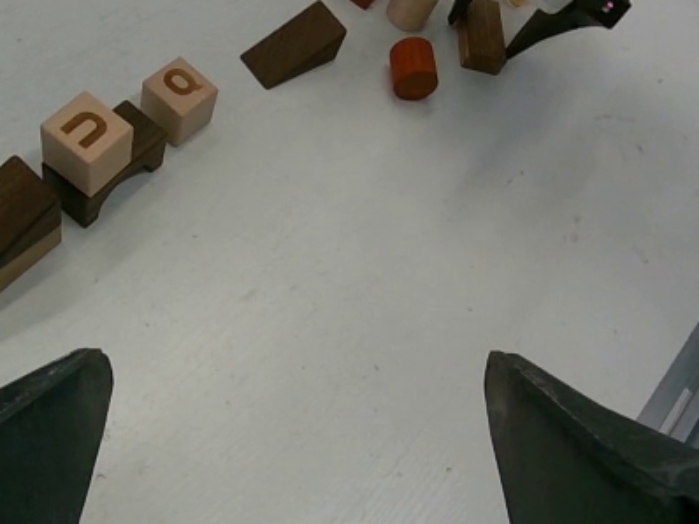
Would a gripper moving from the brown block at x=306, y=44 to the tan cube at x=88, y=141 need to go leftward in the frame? Yes
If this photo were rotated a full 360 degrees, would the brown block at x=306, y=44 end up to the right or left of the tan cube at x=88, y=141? Right
